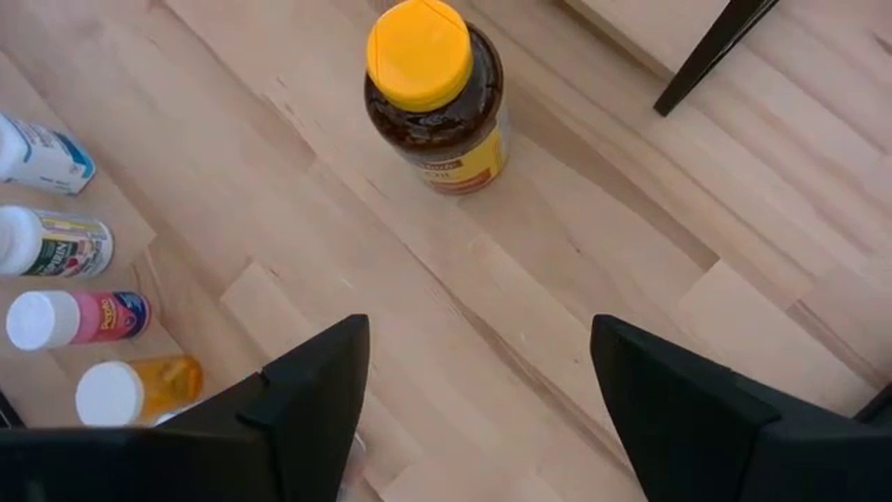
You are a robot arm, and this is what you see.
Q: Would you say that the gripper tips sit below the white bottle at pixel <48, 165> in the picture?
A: Yes
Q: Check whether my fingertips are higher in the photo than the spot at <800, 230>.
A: No
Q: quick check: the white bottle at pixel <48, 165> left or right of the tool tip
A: Left
